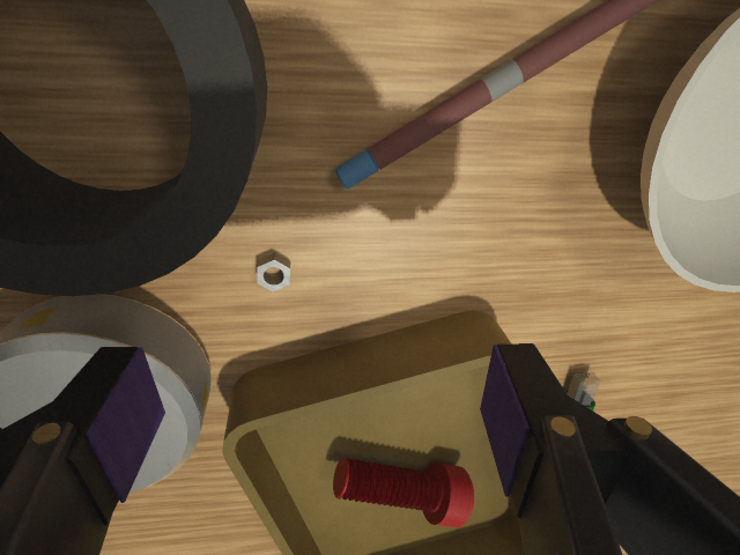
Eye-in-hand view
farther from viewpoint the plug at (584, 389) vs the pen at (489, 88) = plug
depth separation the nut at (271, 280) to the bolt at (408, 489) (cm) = 4.5
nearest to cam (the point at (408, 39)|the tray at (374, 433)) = point at (408, 39)
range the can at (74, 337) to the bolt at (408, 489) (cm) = 16.9
